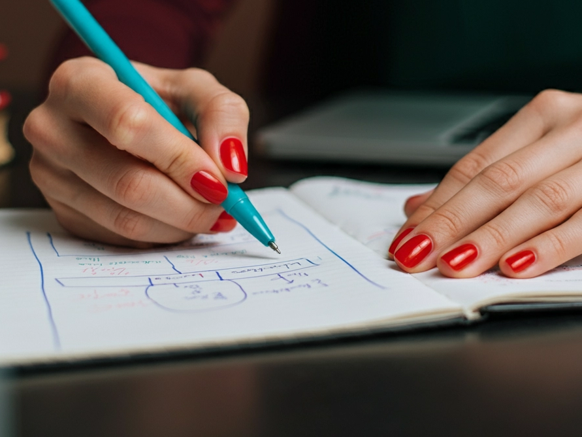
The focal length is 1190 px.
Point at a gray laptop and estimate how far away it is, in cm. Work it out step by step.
Location: (388, 127)
Opposite edges: (256, 139), (529, 99)
Size in the image = √((529 − 256)² + (139 − 99)²) = 276 px
Physical size ≈ 14.0 cm
Depth = focal length × physical size ÷ size in the image = 1190 × 14.0 ÷ 276 = 60.4 cm
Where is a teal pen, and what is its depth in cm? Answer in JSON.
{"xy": [141, 87], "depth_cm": 44.2}
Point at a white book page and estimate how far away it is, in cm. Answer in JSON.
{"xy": [181, 288], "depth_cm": 37.5}
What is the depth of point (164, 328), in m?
0.343
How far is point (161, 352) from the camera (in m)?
0.334
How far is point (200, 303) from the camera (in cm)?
36.1
